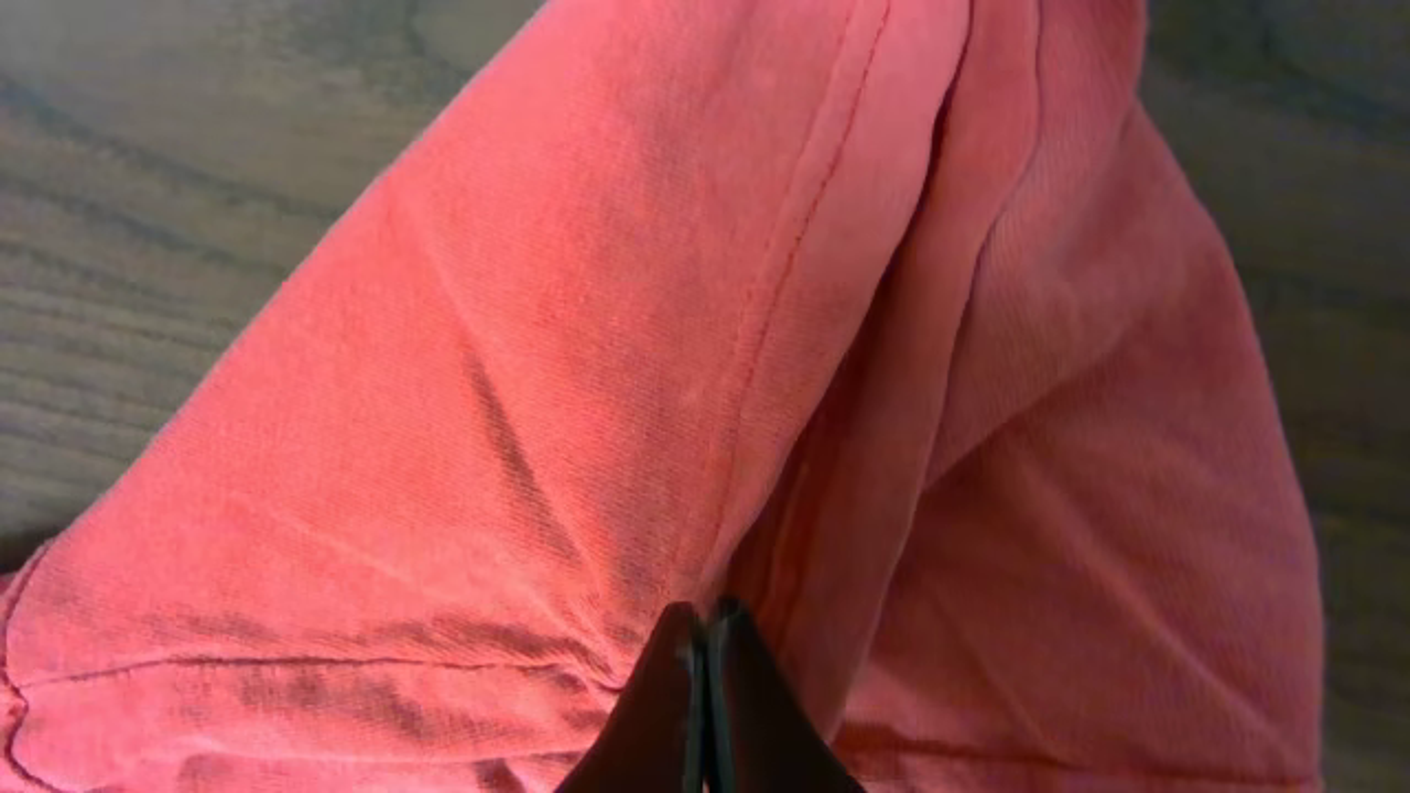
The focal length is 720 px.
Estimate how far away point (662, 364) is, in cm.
10.7
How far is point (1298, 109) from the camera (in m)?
0.099
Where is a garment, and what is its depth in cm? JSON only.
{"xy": [765, 327], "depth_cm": 10.4}
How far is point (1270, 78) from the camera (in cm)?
9.9
